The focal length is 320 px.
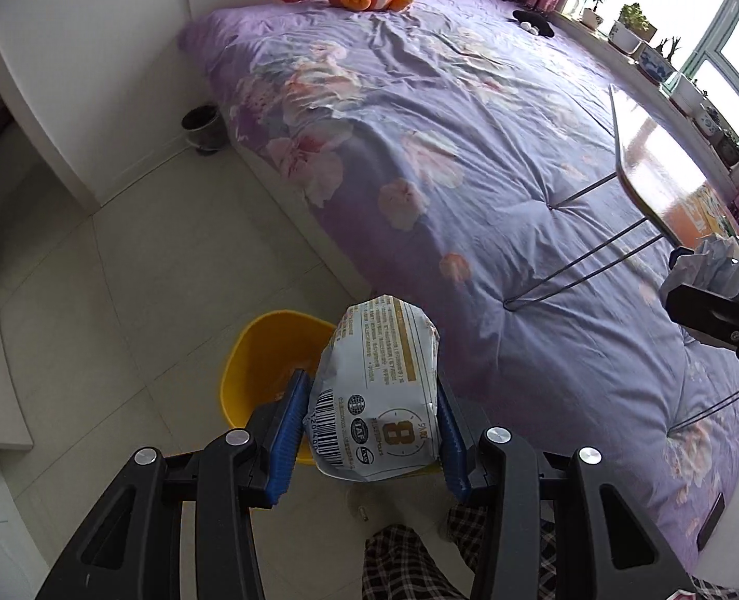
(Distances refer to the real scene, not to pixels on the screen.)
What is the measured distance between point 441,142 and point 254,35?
572mm

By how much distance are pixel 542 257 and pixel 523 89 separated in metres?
0.608

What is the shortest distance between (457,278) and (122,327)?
3.204 feet

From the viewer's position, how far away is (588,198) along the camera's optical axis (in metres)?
0.546

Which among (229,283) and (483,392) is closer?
(483,392)

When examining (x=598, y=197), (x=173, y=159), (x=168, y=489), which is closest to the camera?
(x=168, y=489)

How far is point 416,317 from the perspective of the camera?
0.375ft

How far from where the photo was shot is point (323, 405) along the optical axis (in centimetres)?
9.7

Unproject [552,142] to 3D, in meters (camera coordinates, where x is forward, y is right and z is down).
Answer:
(0.612, 0.445, -0.380)

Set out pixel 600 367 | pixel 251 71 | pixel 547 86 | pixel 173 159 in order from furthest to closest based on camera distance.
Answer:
1. pixel 173 159
2. pixel 547 86
3. pixel 251 71
4. pixel 600 367

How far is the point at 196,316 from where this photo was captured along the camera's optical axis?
832mm

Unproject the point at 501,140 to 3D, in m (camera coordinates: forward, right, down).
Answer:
(0.548, 0.267, -0.321)

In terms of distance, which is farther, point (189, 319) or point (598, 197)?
point (189, 319)

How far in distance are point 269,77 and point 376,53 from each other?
296 millimetres

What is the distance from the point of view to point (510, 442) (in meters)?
0.071

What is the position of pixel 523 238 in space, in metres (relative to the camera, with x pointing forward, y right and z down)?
(0.444, 0.237, -0.094)

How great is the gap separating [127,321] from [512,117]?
122.7 cm

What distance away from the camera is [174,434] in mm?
704

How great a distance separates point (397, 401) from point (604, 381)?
1.470 feet

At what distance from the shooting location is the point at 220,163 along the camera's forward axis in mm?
1036

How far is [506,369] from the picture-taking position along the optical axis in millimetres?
394

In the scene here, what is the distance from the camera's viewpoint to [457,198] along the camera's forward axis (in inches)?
17.57

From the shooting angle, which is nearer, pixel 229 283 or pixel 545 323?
pixel 545 323
